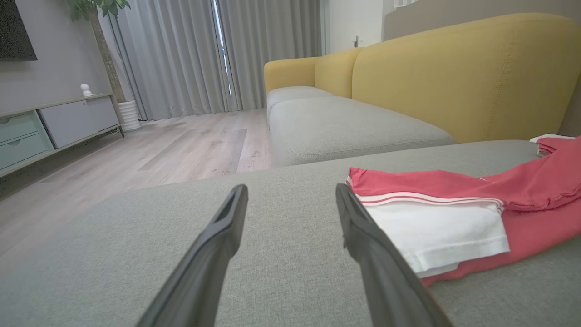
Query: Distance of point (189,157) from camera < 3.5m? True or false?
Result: True
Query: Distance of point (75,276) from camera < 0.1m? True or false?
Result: False
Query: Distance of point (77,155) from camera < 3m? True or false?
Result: True
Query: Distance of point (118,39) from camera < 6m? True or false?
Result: True
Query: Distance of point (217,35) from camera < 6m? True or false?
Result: True
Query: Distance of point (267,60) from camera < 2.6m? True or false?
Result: False
